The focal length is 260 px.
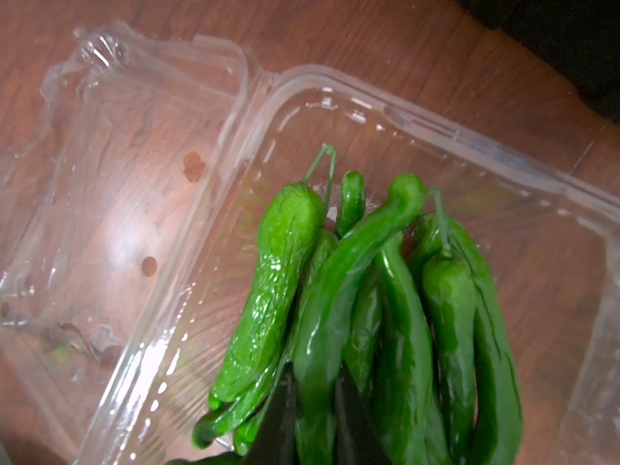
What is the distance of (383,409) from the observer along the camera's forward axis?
84 millimetres

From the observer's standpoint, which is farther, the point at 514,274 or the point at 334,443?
the point at 514,274

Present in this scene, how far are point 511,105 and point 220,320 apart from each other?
0.172m

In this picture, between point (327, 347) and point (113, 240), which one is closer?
point (327, 347)

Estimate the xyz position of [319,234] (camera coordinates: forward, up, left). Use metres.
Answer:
(0.098, -0.001, -0.004)

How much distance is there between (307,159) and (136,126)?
0.089 m

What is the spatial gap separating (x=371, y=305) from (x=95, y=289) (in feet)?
0.453

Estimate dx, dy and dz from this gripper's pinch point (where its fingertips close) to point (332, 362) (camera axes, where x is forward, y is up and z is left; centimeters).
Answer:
(-1.7, 1.3, -0.2)

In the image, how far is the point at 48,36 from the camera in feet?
0.458

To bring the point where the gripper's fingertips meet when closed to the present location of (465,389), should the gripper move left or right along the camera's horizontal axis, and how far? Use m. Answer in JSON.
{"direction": "right", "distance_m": 0.048}

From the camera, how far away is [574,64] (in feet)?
0.362

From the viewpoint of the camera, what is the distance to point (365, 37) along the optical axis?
127mm

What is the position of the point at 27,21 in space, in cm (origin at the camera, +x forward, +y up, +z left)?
(14.0, 10.2, 14.6)

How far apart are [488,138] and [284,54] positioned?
0.107 meters

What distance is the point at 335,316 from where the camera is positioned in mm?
81

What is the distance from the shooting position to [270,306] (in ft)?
0.304

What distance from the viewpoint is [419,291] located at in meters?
0.098

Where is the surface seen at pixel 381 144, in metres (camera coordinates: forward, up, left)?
(0.126, 0.040, -0.035)

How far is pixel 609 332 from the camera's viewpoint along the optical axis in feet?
0.381

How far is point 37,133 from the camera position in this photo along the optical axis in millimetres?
140

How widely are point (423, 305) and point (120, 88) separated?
173 mm

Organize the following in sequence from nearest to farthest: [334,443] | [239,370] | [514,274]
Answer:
[334,443] → [239,370] → [514,274]

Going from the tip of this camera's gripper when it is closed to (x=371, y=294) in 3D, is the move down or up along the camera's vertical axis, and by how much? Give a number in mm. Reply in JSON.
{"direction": "up", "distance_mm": 29}

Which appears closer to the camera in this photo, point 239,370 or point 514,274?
point 239,370

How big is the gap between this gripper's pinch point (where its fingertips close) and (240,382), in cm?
3.0

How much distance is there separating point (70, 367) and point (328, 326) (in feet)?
0.471

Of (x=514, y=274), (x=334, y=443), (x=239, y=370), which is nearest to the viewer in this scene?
(x=334, y=443)
